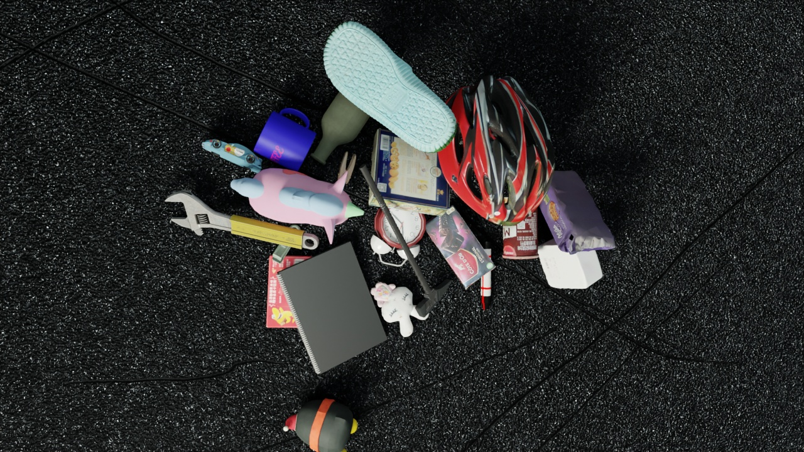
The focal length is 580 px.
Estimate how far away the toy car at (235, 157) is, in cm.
101.4
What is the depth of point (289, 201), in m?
0.925
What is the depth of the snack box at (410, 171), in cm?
106.7
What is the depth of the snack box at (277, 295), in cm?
106.9
